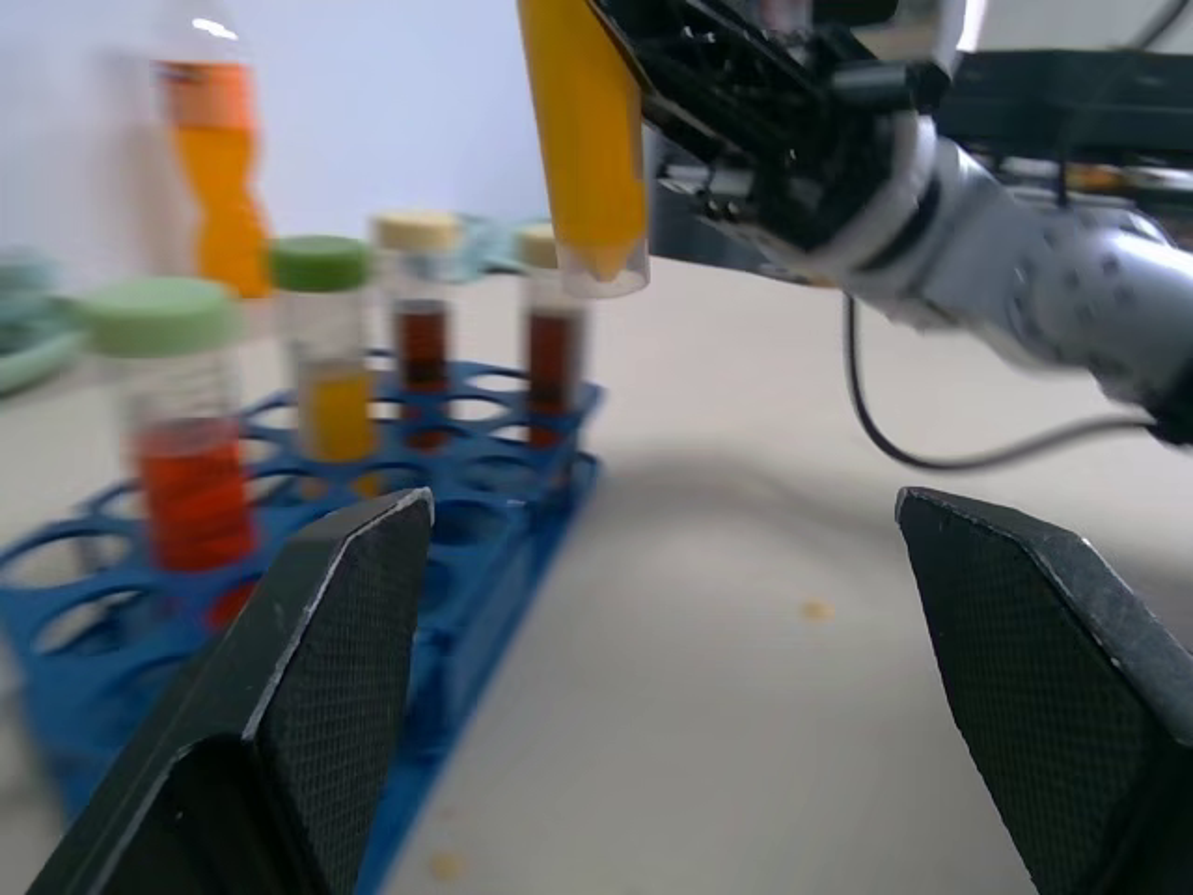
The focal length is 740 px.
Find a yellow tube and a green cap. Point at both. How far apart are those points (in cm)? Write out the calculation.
Yellow tube: at (582, 84), depth ≈ 18.4 cm
Green cap: at (155, 316), depth ≈ 16.8 cm
Offset in the image plane ≈ 11.6 cm
Depth offset = 18.4 − 16.8 = 1.6 cm
Straight-line distance = √(offset in the image plane² + depth offset²) = √(11.6² + 1.6²) = 11.7 cm
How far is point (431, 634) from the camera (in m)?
0.186
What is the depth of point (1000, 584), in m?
0.076
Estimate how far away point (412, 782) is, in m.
0.191
